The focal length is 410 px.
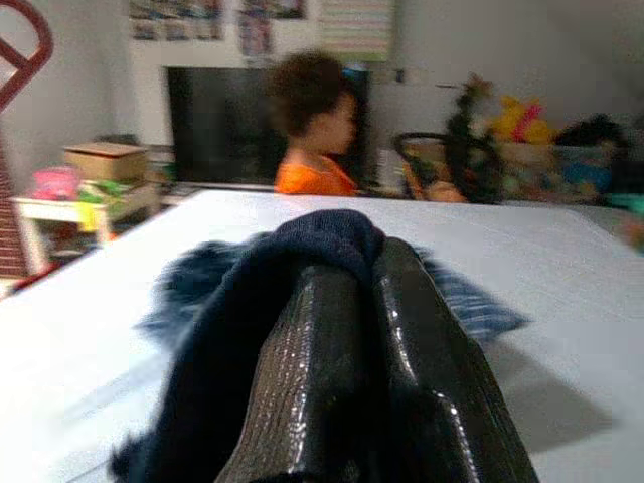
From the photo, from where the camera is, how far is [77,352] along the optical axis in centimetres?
32.6

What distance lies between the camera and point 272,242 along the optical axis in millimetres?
84

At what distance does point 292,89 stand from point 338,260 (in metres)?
0.874

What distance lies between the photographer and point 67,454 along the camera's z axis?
23.6cm

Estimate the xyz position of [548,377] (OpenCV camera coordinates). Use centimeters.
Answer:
(18.1, 11.2, 32.5)

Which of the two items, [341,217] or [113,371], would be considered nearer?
[341,217]

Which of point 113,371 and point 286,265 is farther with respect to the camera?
point 113,371

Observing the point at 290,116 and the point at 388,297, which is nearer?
the point at 388,297

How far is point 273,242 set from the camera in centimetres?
8.4

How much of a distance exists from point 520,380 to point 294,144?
74.5cm

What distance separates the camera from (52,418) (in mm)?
262

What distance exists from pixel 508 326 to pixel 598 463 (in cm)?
9.3

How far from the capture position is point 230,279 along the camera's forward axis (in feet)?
0.278

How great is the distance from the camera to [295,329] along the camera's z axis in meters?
0.063

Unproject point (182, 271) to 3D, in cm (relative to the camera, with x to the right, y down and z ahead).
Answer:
(-11.1, 2.7, 32.7)

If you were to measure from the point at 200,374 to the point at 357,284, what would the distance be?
0.039 m

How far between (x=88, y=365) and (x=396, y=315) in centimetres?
32.3

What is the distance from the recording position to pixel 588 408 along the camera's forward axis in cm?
29.6

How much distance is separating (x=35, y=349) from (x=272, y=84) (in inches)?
28.84

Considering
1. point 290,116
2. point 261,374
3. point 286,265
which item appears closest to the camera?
point 261,374

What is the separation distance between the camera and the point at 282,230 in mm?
95

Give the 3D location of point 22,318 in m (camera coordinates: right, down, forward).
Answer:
(-0.273, 0.075, 0.373)

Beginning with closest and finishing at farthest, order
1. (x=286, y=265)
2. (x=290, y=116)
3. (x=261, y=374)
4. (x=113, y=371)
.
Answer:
(x=261, y=374)
(x=286, y=265)
(x=113, y=371)
(x=290, y=116)
